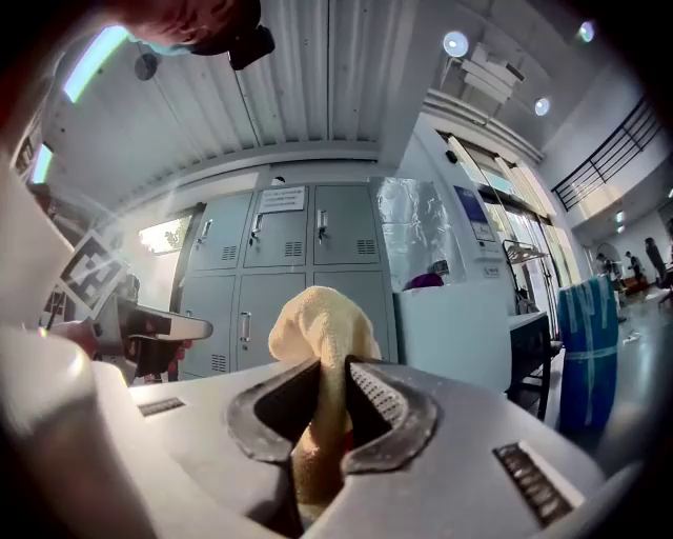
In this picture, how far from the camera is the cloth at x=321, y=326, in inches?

about 4.1in

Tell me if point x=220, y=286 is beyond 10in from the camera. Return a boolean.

true

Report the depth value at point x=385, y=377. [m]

about 0.067m

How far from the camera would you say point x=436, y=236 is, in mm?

about 717mm

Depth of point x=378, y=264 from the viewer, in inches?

about 23.7in

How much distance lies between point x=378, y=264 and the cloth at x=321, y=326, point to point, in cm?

about 53.0cm

